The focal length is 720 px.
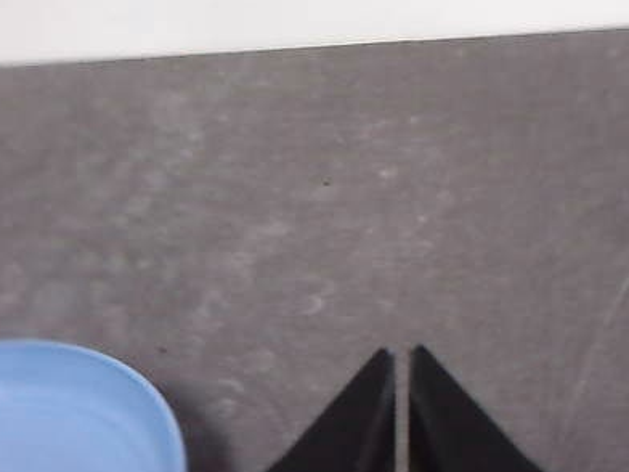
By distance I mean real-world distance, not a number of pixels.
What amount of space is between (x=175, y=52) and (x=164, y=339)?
1.453 feet

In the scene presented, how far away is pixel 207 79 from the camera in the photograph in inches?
26.12

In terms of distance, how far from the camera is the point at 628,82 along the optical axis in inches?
21.22

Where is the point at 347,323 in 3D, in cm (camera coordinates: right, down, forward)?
(1.6, 4.1, 34.6)

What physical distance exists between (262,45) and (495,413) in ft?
1.676

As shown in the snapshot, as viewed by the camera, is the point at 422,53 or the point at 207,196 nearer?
the point at 207,196

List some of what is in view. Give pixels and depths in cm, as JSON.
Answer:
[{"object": "blue plate", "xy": [18, 459], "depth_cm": 30.1}]

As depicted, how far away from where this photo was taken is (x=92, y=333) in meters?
0.370

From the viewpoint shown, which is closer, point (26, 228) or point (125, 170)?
point (26, 228)

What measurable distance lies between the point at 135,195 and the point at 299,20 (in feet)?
0.943

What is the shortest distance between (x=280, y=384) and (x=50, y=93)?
460mm

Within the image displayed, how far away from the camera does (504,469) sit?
3.23 inches

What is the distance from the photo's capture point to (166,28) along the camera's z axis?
0.716 meters

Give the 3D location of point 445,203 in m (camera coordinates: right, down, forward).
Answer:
(0.078, -0.020, 0.426)

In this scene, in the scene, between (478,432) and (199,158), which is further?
(199,158)

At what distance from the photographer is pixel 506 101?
538 millimetres

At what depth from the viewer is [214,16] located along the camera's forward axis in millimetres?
701

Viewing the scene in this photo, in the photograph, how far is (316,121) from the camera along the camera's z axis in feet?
1.820
